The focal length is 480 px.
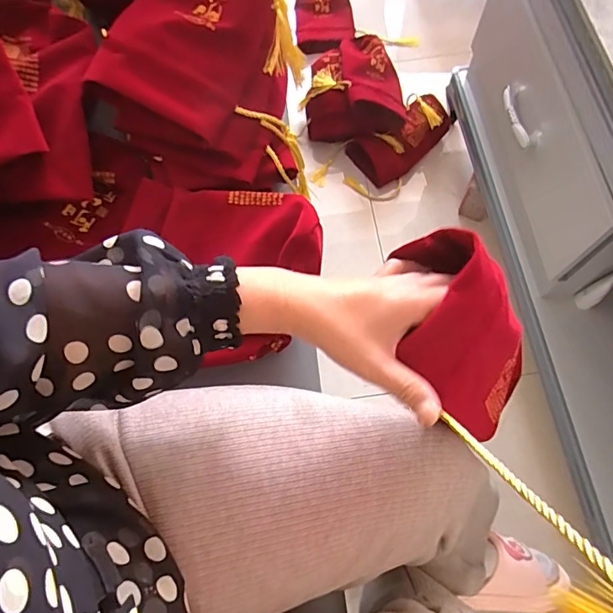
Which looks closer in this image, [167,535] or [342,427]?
[167,535]

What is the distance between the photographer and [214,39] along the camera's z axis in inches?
18.20

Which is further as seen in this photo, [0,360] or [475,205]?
[475,205]

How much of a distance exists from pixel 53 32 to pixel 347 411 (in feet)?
1.56

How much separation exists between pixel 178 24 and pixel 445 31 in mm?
928

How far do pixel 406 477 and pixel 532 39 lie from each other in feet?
2.05

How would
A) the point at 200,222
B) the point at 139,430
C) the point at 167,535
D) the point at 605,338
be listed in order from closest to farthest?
the point at 167,535 → the point at 139,430 → the point at 200,222 → the point at 605,338

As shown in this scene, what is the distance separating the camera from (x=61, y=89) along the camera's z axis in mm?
468

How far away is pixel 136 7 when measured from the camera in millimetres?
469

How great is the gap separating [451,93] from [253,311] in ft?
2.54

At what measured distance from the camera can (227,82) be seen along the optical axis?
1.567 feet

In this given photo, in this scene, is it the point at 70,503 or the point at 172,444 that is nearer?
the point at 70,503

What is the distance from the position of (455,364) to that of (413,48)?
1.02m

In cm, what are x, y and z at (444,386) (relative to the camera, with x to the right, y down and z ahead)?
(9.5, 5.5, 32.8)

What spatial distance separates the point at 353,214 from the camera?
1004 millimetres

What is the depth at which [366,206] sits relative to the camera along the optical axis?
1.00 metres

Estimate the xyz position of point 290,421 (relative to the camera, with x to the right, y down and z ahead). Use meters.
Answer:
(-0.014, 0.096, 0.399)

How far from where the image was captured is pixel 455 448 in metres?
0.40

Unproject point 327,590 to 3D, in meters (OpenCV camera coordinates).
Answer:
(0.017, 0.228, 0.383)

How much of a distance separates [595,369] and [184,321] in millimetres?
701

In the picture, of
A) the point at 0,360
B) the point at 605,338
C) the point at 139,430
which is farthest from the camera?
the point at 605,338

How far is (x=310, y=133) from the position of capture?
100.7 centimetres

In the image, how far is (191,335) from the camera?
0.31 metres
